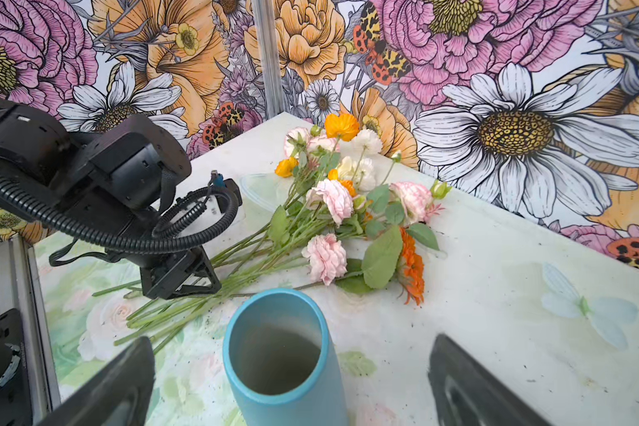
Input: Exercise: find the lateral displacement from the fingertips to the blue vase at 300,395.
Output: The off-center distance of the blue vase at 300,395 from the gripper centerline is 0.7 centimeters to the right.
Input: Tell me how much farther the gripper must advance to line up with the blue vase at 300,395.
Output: The blue vase at 300,395 lies ahead of the gripper tips, along the gripper axis, by 3.1 centimeters.
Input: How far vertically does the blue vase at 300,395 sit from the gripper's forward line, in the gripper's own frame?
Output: According to the wrist camera, the blue vase at 300,395 sits relative to the claw's center line at 8.1 centimeters down.
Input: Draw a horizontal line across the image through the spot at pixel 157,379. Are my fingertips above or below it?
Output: The fingertips appear above the spot at pixel 157,379 in the image.
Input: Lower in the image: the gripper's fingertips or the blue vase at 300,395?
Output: In the image, the blue vase at 300,395 appears lower than the gripper's fingertips.
